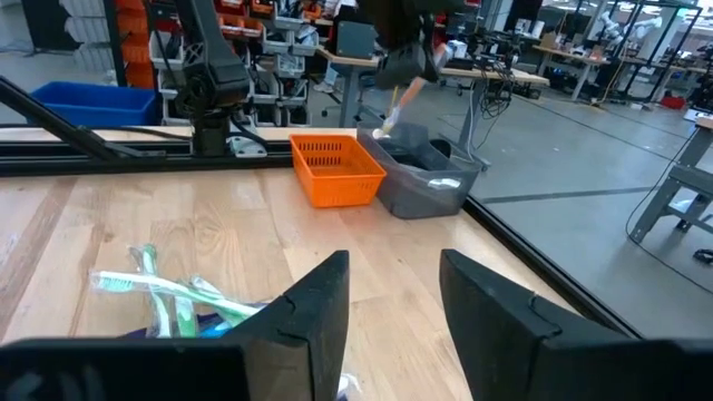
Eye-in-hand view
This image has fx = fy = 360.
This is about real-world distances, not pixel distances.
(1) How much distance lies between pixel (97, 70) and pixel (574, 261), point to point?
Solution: 3.10 meters.
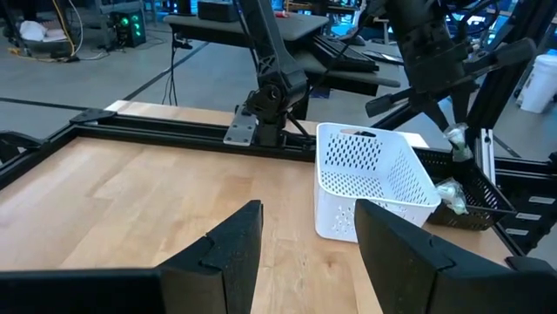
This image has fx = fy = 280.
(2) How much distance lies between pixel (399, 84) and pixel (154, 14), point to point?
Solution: 5.42 meters.
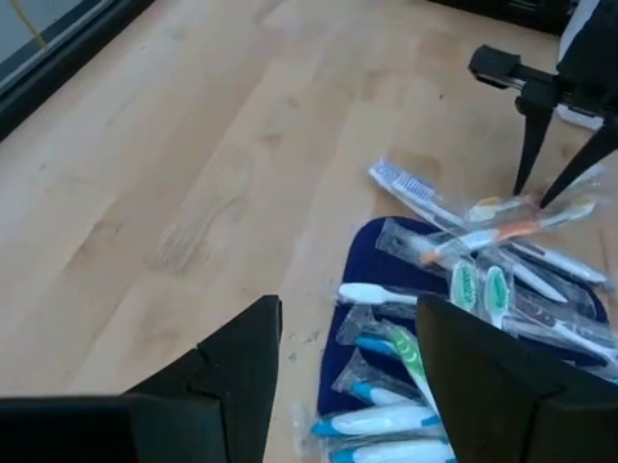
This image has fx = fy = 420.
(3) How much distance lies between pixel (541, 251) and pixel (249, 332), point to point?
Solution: 0.31 meters.
